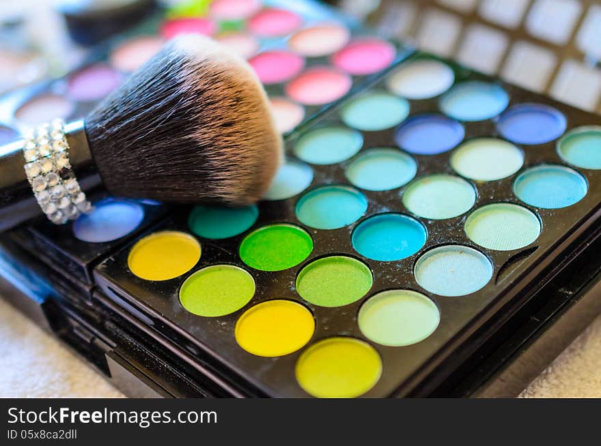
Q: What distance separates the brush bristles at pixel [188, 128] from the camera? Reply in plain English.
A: The brush bristles at pixel [188, 128] appear at a camera distance of 30.3 centimeters.
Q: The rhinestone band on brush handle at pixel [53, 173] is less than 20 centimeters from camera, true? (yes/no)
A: no
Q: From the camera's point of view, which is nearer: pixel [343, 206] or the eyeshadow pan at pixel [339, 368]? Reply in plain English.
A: Of the two, pixel [343, 206] and the eyeshadow pan at pixel [339, 368], the one nearest the camera is the eyeshadow pan at pixel [339, 368].
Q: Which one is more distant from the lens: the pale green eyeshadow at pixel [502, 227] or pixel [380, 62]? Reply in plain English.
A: Between pixel [380, 62] and the pale green eyeshadow at pixel [502, 227], the one that lies farther from the camera is pixel [380, 62].
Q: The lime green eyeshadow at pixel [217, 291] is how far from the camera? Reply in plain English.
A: The image puts the lime green eyeshadow at pixel [217, 291] at a depth of 30.9 centimeters.
